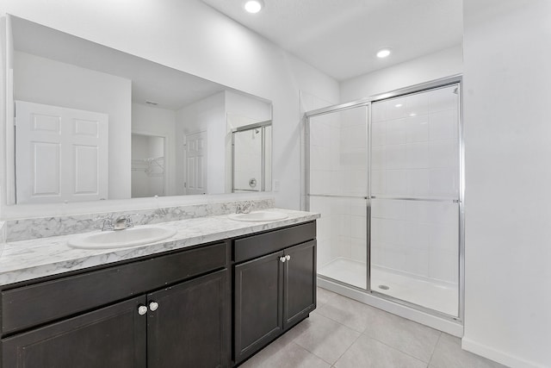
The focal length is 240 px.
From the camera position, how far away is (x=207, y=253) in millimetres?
1286

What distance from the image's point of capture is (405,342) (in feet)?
5.72

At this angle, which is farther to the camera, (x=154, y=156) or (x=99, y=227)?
(x=154, y=156)

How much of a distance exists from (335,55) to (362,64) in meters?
0.43

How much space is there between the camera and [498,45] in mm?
1564

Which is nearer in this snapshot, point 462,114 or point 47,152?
point 47,152

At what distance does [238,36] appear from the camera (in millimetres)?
2146

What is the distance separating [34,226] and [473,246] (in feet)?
8.65

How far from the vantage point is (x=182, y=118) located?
1781mm

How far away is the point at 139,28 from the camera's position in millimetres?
1563

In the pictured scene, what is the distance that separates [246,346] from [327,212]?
2.01m

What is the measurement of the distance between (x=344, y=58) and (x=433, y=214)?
2076mm

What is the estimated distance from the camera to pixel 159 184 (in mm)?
1693

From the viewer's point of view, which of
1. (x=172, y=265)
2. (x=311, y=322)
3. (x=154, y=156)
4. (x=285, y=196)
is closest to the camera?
(x=172, y=265)

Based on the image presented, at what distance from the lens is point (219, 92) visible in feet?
6.61

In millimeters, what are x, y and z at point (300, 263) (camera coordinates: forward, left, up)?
(1870, -198, -616)

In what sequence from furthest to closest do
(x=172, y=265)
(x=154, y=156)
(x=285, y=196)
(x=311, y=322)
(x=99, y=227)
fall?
(x=285, y=196) > (x=311, y=322) > (x=154, y=156) > (x=99, y=227) > (x=172, y=265)

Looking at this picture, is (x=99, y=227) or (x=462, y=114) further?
(x=462, y=114)

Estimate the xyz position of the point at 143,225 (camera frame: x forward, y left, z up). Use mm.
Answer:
(1553, 854, -267)

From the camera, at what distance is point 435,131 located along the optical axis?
2678mm

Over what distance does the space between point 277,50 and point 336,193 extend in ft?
6.09

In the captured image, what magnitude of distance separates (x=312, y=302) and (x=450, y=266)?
1737mm

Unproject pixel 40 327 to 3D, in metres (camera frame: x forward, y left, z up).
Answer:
(0.84, 0.82, -0.50)
